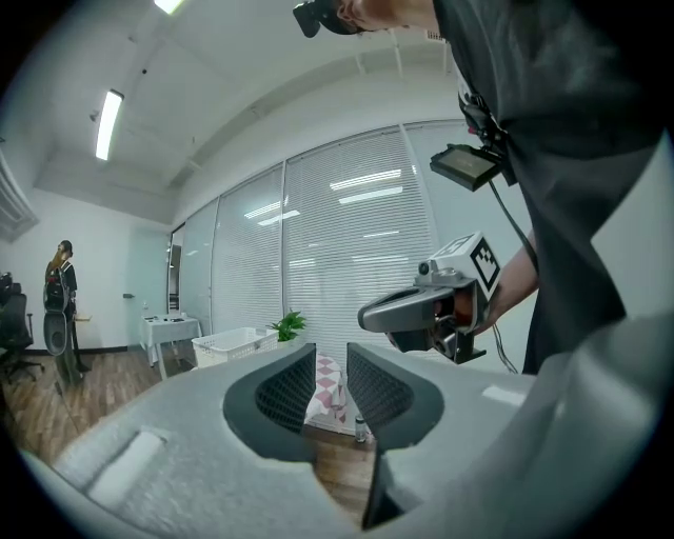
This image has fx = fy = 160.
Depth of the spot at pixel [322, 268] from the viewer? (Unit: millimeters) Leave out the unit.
1127
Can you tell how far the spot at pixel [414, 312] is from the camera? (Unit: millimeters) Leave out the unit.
143
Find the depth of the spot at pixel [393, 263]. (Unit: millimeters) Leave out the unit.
965
